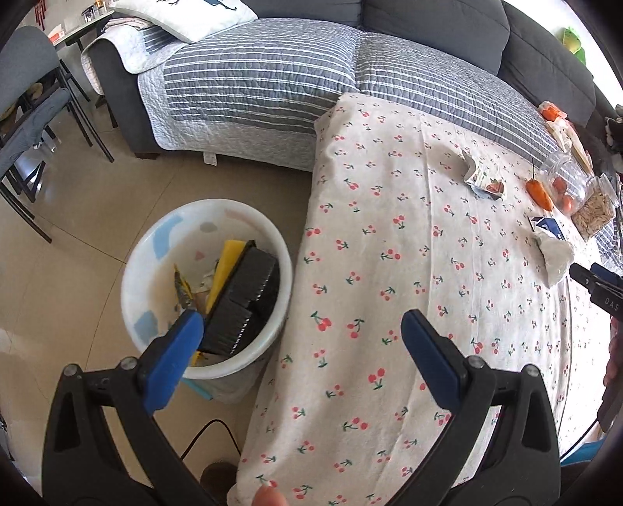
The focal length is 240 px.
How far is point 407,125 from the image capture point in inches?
12.29

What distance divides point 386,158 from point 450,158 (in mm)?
112

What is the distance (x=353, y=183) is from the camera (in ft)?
0.84

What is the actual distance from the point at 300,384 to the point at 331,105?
1.451ft

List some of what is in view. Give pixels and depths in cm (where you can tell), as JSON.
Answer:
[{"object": "black tray", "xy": [245, 300], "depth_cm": 19.8}, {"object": "wrapper", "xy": [485, 177], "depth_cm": 26.4}, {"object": "tissue", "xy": [555, 255]}, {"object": "grey chair", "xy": [27, 116]}, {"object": "white trash basin", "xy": [156, 249], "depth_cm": 24.6}]

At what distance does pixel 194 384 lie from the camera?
1.005 ft

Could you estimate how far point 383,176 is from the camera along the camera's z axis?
0.857ft

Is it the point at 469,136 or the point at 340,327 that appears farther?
the point at 469,136

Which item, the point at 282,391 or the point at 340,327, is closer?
the point at 282,391

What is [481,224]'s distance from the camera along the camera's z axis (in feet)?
0.76

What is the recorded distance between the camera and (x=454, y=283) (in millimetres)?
196

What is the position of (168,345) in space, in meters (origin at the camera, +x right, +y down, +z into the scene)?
(-0.049, 0.037, 0.073)

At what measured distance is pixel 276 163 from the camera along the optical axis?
570mm

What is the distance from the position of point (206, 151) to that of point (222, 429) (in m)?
0.68

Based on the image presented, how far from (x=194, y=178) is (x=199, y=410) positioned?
0.63m

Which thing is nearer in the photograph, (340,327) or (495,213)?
(340,327)

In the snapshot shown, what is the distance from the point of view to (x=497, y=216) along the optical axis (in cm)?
24.1

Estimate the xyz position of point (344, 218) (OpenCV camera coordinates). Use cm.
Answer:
(4.2, -2.6, 23.3)
